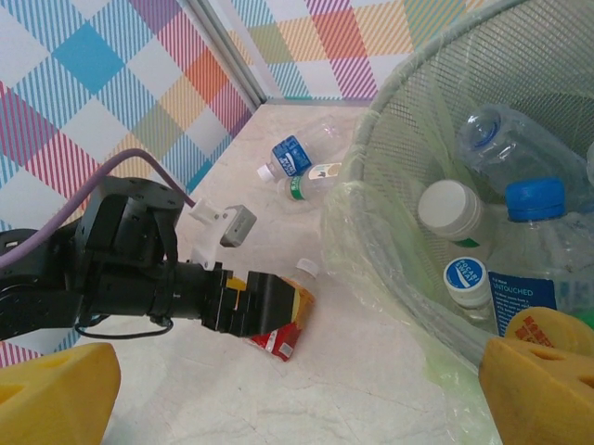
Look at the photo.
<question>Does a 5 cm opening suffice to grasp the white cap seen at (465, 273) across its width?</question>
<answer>yes</answer>
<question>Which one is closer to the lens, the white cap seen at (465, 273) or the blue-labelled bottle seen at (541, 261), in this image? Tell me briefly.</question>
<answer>It's the blue-labelled bottle.</answer>
